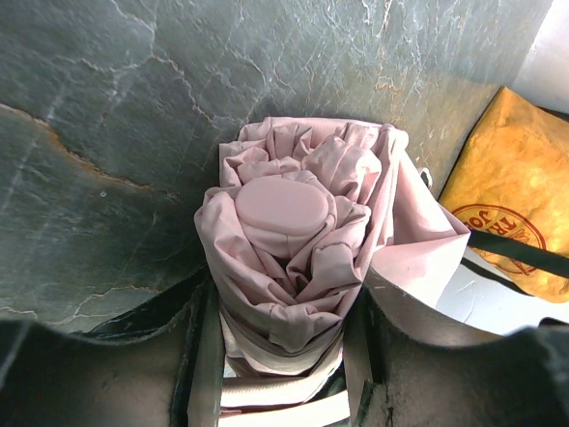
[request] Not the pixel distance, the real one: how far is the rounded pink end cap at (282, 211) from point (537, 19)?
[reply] It comes to 55.4 cm.
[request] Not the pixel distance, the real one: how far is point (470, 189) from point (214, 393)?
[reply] It comes to 58.6 cm.
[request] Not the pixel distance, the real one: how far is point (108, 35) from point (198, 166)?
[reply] It comes to 4.6 cm.
